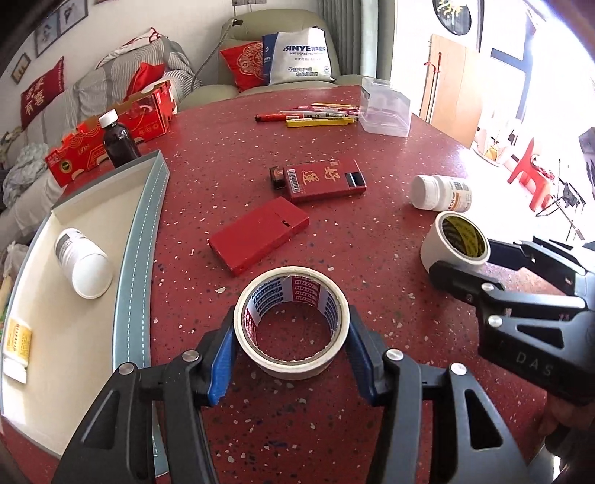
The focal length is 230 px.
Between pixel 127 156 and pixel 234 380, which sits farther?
pixel 127 156

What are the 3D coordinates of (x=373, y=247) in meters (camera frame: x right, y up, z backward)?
(0.059, 0.005, -0.156)

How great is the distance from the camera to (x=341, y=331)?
3.63 inches

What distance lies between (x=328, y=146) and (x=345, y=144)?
23 mm

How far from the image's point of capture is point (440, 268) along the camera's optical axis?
120 mm

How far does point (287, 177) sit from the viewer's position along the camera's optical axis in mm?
182

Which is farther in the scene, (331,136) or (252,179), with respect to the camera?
(331,136)

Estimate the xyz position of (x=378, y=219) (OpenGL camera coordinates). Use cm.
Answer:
(6.9, 2.8, -17.2)

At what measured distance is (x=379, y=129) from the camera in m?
0.27

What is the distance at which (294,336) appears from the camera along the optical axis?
0.12 metres

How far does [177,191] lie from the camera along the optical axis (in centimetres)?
21.2

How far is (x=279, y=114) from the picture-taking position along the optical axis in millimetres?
309

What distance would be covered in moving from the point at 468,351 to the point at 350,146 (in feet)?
0.81

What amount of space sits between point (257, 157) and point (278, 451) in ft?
0.86

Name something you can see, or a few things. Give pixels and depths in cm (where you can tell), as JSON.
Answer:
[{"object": "tray", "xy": [143, 238], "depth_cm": 14.4}, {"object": "white bottle", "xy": [84, 263]}, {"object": "red table", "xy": [372, 156], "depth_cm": 23.4}, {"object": "red-printed tape roll", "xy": [292, 322], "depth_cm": 12.6}, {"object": "plain red box", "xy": [259, 235], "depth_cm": 15.3}, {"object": "small yellow-labelled box", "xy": [17, 344]}]

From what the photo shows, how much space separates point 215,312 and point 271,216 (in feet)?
0.25

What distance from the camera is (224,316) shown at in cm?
12.9
